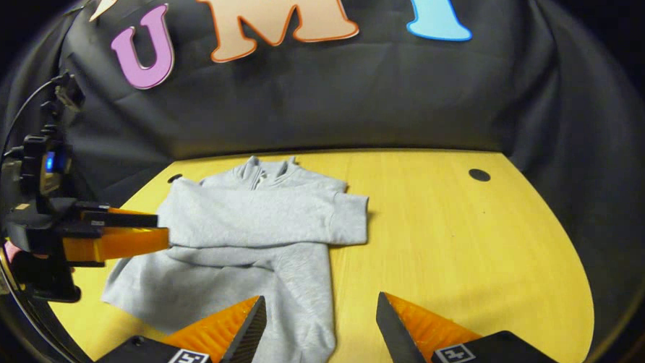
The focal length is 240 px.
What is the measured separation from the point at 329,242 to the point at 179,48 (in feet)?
2.210

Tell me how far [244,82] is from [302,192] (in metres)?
0.376

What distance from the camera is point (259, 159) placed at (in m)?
0.626

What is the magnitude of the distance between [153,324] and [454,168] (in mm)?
675

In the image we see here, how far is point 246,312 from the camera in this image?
109mm

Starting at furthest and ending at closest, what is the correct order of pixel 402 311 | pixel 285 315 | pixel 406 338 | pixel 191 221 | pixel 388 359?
1. pixel 191 221
2. pixel 285 315
3. pixel 388 359
4. pixel 402 311
5. pixel 406 338

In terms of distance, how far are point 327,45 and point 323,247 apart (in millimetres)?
486

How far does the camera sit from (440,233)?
0.320 metres

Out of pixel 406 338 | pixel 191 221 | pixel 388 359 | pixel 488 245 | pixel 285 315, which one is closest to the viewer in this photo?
pixel 406 338

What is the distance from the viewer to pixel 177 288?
266 millimetres

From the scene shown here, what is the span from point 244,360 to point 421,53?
24.46 inches

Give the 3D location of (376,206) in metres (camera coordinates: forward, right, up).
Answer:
(0.399, 0.096, -0.049)

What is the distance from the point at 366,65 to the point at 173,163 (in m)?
0.704

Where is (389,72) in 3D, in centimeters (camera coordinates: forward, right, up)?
(47.2, 15.5, 29.2)

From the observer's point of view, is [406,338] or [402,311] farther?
[402,311]

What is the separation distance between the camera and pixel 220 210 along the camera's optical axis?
385 mm

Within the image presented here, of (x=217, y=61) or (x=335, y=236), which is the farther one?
(x=217, y=61)

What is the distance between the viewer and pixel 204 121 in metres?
0.597

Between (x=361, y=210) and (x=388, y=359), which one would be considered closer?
(x=388, y=359)

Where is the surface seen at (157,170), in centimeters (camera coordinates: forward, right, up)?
(67.4, -58.8, 6.1)

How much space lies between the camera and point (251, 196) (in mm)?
432

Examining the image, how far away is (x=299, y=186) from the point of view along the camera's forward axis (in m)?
0.439

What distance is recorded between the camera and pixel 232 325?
93 millimetres
